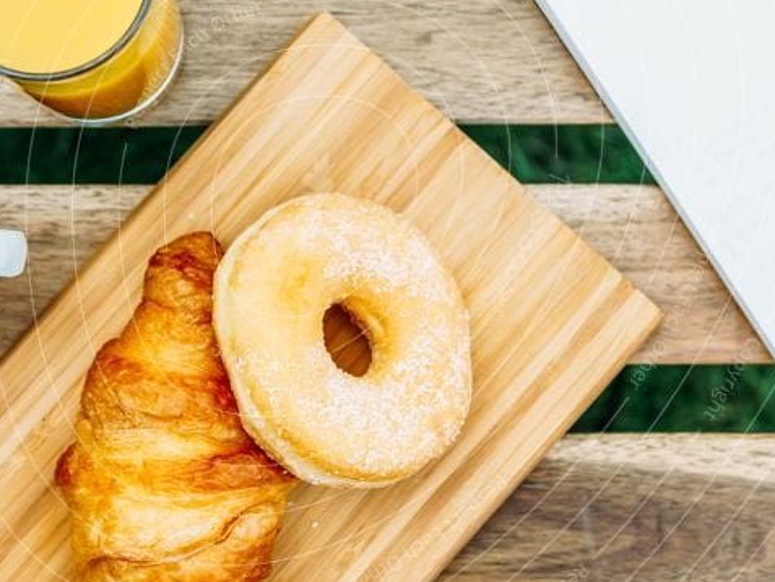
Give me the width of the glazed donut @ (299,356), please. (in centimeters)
I'd estimate 9.6 centimeters.
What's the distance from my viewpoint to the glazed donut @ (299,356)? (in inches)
Depth: 20.4 inches.
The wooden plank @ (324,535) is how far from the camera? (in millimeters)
Its depth is about 559 millimeters.
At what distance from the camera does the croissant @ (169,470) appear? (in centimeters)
51.7 centimeters or so.
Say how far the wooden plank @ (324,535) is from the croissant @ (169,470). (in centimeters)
roughly 7.1 centimeters
